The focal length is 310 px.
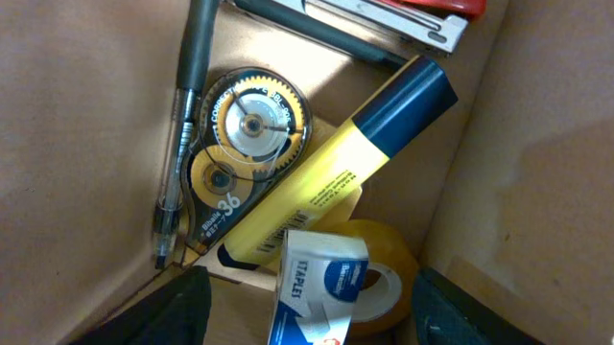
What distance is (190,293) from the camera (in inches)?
3.21

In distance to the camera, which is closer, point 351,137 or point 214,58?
point 351,137

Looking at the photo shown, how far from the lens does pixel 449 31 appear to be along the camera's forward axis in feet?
0.399

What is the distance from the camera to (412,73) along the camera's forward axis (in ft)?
0.357

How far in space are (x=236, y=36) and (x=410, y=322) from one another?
0.153 meters

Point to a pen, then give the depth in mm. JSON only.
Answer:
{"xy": [187, 114], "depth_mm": 146}

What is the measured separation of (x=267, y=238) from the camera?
0.132 m

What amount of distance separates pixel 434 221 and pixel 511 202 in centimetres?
5.5

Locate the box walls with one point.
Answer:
[86,144]

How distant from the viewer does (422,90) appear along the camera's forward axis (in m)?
0.107

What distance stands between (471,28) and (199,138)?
128mm

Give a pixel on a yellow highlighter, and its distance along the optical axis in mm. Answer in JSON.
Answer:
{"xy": [335, 164], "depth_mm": 119}

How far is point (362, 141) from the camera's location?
11.4cm

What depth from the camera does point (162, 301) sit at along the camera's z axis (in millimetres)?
70

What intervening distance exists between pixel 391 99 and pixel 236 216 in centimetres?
8.4

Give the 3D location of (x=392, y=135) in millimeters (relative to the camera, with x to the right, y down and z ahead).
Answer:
(30, -14, 113)

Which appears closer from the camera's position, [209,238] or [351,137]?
[351,137]

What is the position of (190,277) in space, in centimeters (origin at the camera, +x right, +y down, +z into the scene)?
(-3.2, 2.8, 8.4)

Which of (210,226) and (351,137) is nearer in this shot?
(351,137)

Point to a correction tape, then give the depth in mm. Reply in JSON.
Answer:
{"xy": [240, 144], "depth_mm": 135}

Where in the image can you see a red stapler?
(403, 11)

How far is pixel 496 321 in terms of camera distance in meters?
0.062
